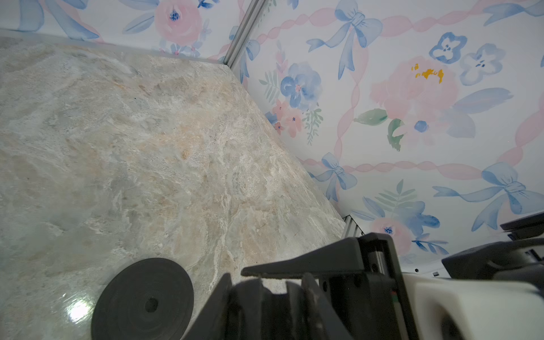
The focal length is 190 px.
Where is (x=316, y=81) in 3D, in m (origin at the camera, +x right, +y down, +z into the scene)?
(0.155, -0.274, 0.610)

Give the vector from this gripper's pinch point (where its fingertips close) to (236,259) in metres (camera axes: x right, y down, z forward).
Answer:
(-0.060, 0.101, 0.257)

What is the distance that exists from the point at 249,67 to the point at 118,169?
1.890ft

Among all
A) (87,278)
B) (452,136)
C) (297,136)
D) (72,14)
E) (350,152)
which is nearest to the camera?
(87,278)

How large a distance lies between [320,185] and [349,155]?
15.0cm

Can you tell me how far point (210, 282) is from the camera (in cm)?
30.6

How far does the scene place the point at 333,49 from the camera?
0.562 m

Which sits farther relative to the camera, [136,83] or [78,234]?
[136,83]

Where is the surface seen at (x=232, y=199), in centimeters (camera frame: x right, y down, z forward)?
(-7.8, 5.5, 41.6)

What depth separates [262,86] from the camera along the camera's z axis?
714 millimetres

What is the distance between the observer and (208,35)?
1.997ft

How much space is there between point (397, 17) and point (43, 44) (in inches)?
29.35

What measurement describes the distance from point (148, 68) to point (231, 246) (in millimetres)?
443

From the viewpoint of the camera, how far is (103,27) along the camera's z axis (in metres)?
0.419

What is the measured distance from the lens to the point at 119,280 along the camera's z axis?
0.782 feet

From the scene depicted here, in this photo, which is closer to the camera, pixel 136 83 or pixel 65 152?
pixel 65 152

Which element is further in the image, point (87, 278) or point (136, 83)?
point (136, 83)

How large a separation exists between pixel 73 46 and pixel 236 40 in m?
0.464

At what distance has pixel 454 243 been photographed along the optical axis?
551 millimetres

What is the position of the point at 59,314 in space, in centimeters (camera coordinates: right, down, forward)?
(-22.5, 14.2, 20.4)

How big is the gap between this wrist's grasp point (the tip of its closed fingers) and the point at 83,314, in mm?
259

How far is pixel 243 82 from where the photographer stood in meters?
0.750

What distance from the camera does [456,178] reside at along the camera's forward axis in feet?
1.648

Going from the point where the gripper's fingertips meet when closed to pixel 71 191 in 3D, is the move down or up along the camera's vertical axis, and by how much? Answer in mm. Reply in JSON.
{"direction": "up", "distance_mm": 26}

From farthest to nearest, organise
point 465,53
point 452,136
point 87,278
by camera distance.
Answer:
point 452,136 → point 465,53 → point 87,278

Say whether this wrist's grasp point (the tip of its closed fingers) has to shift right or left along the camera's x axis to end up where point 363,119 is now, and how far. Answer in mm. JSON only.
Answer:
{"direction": "right", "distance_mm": 285}

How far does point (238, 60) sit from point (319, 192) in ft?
1.823
